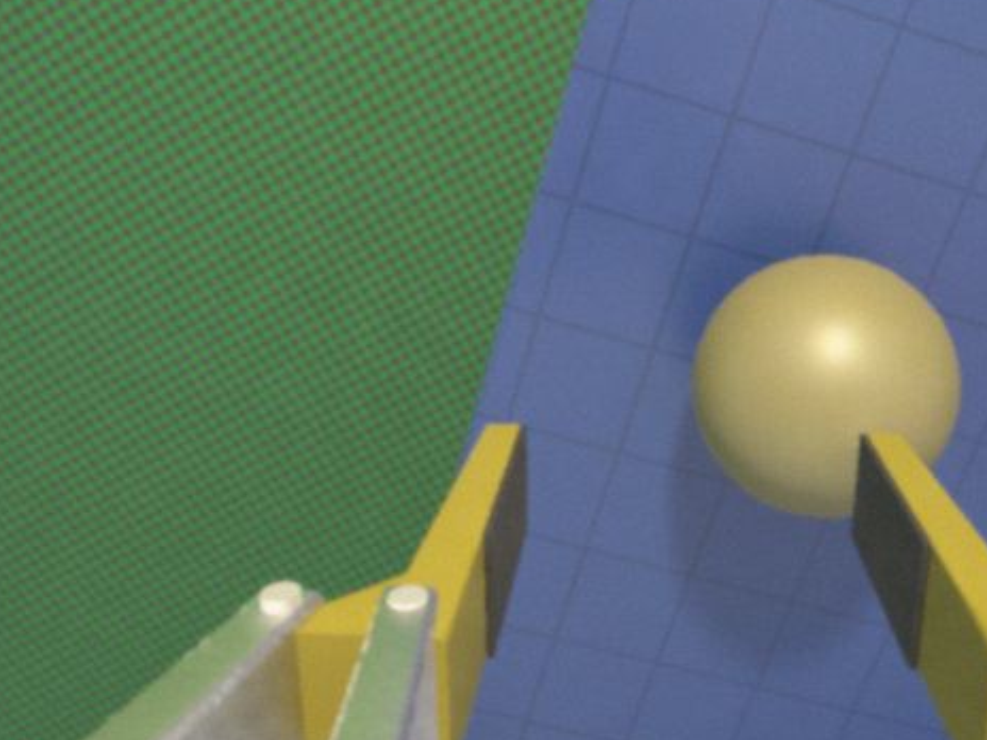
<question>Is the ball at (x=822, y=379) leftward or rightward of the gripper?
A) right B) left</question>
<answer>A</answer>
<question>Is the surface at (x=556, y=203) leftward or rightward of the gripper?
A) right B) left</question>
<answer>B</answer>
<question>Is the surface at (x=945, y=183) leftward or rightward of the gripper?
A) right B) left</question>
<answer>A</answer>
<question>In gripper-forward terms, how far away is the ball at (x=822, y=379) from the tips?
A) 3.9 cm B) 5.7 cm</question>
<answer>A</answer>
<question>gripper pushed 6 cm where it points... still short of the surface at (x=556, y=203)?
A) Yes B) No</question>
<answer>A</answer>
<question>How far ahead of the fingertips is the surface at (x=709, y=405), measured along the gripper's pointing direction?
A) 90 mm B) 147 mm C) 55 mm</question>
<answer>C</answer>
